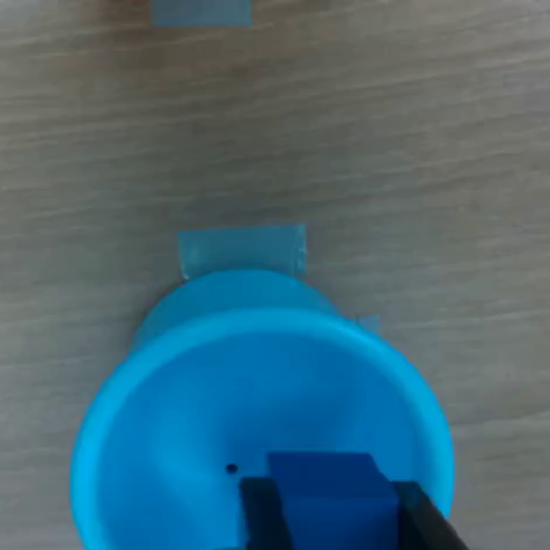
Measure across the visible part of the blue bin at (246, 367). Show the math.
True size ≈ 8.8 cm
Opposite edges: (79, 434), (422, 378)
Apparent size = √((422 - 79)² + (434 - 378)²) = 348 px
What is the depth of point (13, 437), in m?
0.265
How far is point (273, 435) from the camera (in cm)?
26.2
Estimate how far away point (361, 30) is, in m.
0.226
